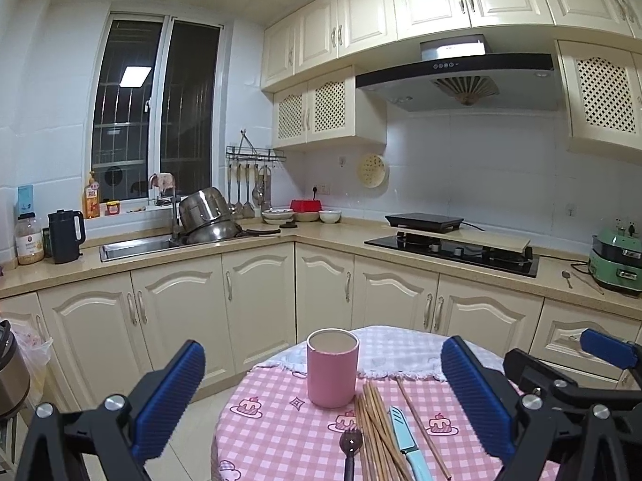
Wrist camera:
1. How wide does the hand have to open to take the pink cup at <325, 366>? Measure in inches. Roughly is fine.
3
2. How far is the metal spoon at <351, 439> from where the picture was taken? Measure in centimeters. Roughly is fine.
35
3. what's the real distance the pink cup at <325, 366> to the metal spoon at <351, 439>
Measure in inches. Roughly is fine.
5
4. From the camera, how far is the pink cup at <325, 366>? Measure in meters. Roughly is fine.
0.40
